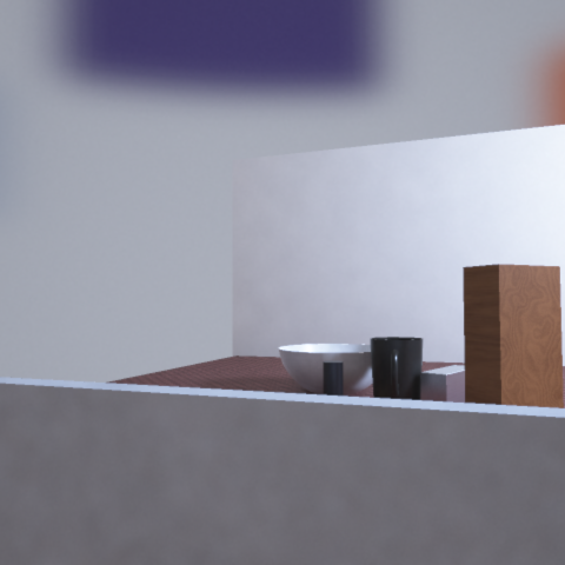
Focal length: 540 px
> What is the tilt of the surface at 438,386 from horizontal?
Around 90°
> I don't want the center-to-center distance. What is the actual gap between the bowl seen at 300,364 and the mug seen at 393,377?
Around 2.0 cm
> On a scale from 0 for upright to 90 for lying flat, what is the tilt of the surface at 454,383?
Around 0°
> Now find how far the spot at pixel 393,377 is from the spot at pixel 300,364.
Around 18.1 cm
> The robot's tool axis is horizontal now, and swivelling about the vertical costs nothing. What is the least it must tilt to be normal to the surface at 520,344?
Around 0°
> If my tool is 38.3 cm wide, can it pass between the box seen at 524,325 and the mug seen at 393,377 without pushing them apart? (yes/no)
No
